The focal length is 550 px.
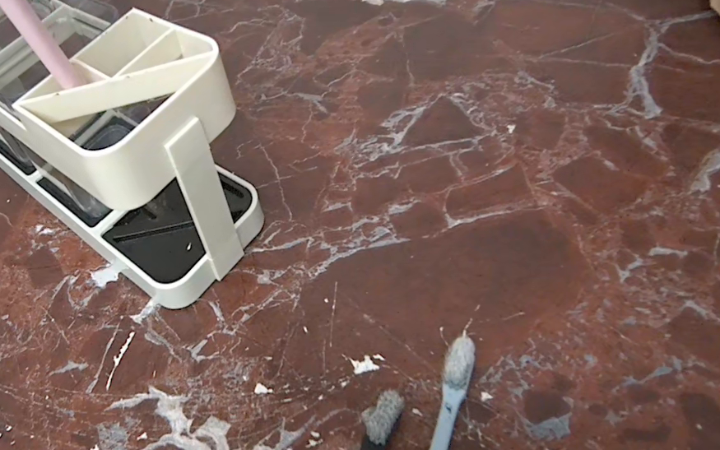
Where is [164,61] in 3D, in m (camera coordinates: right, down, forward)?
(-0.095, -0.075, 0.254)

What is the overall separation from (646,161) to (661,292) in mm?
77

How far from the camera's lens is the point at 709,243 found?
31.1cm

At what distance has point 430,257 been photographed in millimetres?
310

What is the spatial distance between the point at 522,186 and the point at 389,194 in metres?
0.069

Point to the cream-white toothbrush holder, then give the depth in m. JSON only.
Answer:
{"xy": [124, 145], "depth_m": 0.211}

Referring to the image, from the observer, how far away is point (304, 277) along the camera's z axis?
304mm

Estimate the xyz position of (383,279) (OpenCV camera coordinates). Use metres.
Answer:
(0.008, 0.026, 0.302)

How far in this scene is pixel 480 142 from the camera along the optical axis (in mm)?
357

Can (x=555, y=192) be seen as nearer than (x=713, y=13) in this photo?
Yes

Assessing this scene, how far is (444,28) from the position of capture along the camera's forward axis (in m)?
0.425

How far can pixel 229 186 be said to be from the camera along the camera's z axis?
1.059ft

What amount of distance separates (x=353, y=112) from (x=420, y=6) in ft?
0.382

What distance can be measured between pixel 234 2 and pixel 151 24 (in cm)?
22.6

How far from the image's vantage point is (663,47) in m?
0.396

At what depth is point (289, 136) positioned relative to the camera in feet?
1.214

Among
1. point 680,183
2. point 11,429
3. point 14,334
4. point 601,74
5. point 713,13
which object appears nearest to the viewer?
point 11,429

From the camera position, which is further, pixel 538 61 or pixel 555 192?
pixel 538 61
